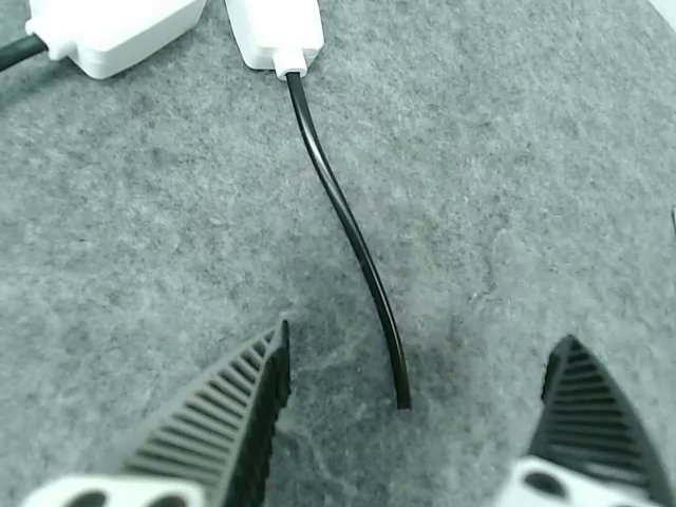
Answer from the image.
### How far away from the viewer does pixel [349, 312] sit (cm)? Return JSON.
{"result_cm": 18.2}

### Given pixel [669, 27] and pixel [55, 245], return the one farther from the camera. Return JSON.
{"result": "pixel [669, 27]"}

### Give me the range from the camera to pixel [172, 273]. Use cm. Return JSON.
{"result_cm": 15.8}

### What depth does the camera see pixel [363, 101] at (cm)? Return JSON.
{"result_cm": 20.3}

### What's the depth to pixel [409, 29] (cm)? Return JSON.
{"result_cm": 22.1}

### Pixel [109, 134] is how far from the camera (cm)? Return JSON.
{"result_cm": 15.8}

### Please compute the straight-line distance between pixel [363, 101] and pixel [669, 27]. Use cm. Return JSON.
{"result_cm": 26.7}

